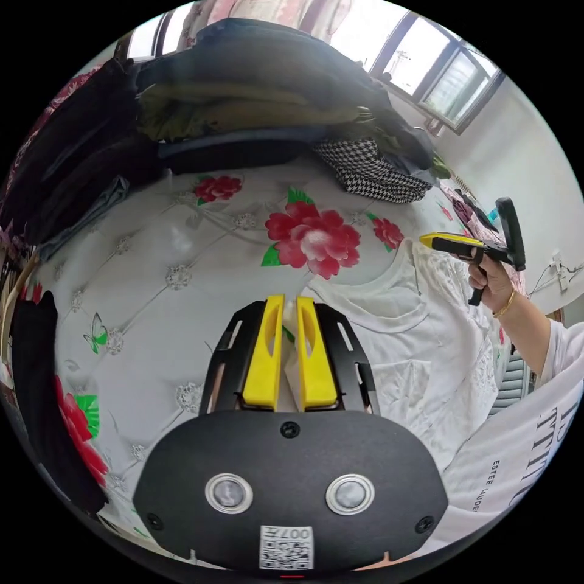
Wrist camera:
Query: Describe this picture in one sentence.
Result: A fisheye view shows a black gripper with yellow fingertips over a flower-patterned bed cover with clothes on it, while a person at the right holds a similar yellow-tipped tool.
Query: Of the spot at (x=442, y=279) and the spot at (x=392, y=381), which one is farther from the camera? Tell me briefly.
Result: the spot at (x=442, y=279)
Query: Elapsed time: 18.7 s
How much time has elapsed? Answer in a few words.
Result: 18.7 seconds
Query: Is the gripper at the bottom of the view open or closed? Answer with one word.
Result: Open
Query: Now find how far the floral bedspread at (x=164, y=285) is from the spot at (x=398, y=385). Tell me briefly.
Result: About 12 inches apart.
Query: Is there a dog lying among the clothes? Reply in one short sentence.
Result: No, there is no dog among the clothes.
Query: How far does the spot at (x=175, y=239) lie from the point of view of this shot? Tell me briefly.
Result: Maybe 7 inches.
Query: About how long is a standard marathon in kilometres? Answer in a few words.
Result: About 42.2 kilometres
Query: Distance of the spot at (x=398, y=385) from the lens? Tell me briefly.
Result: Depth: 7 inches.
